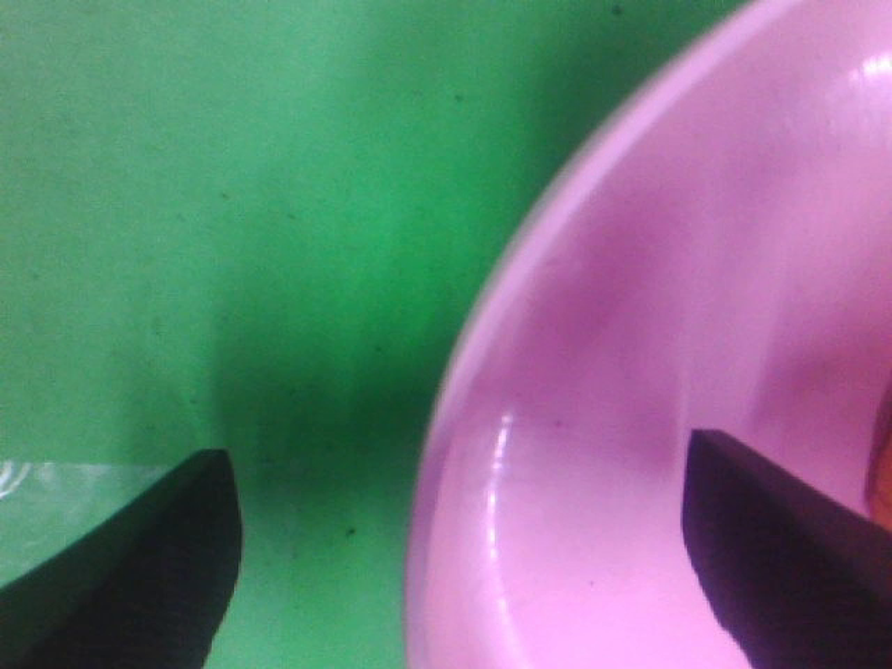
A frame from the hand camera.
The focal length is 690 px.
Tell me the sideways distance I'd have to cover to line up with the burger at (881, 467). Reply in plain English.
The sideways correction needed to align the end effector with the burger at (881, 467) is 0.09 meters to the right.

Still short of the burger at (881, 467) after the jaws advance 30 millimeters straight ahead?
No

